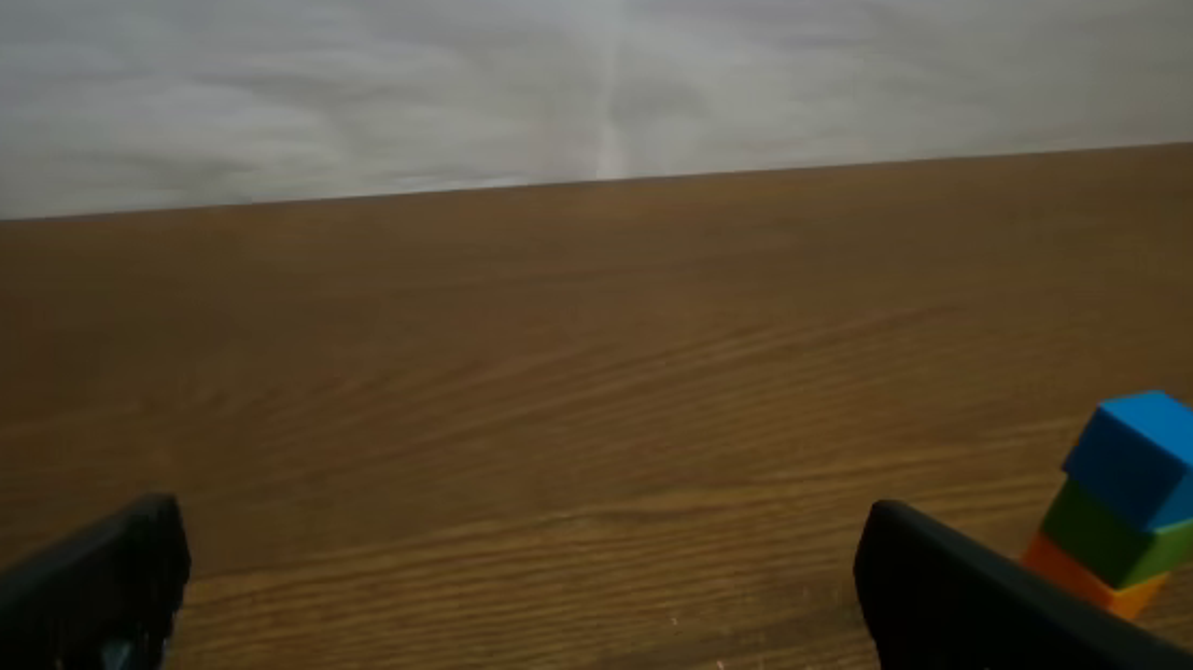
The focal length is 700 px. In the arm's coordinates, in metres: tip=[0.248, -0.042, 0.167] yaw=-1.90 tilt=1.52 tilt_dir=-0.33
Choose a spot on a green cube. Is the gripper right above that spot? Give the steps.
Green cube: pixel (1114, 533)
Spot straight below the gripper: below the picture
Error right in the picture ≈ 0.184 m
Error up in the picture ≈ 0.092 m
Picture right, in the arm's axes = (cos(yaw), sin(yaw)) = (cos(-1.90), sin(-1.90)) = (-0.323, -0.946)
Picture up, in the arm's axes = (-sin(yaw), cos(yaw)) = (0.946, -0.323)
Move = error right * picture right + error up * picture up = 0.184 * (-0.323, -0.946) + 0.092 * (0.946, -0.323) = (0.028, -0.204) m
Goal = tip + move = (0.248, -0.042) + (0.028, -0.204) = (0.276, -0.246) m
Distance to move = sqrt(0.028^2 + (-0.204)^2) = 0.206 m
Lined up (within 0.02 m)? 0.206 >= 0.02, so no
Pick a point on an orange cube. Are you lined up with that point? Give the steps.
Orange cube: pixel (1086, 578)
Spot straight below the gripper: below the picture
Error right in the picture ≈ 0.183 m
Error up in the picture ≈ 0.092 m
Picture right, in the arm's axes = (cos(yaw), sin(yaw)) = (cos(-1.90), sin(-1.90)) = (-0.323, -0.946)
Picture up, in the arm's axes = (-sin(yaw), cos(yaw)) = (0.946, -0.323)
Move = error right * picture right + error up * picture up = 0.183 * (-0.323, -0.946) + 0.092 * (0.946, -0.323) = (0.028, -0.203) m
Goal = tip + move = (0.248, -0.042) + (0.028, -0.203) = (0.276, -0.245) m
Distance to move = sqrt(0.028^2 + (-0.203)^2) = 0.205 m
Lined up (within 0.02 m)? 0.205 >= 0.02, so no
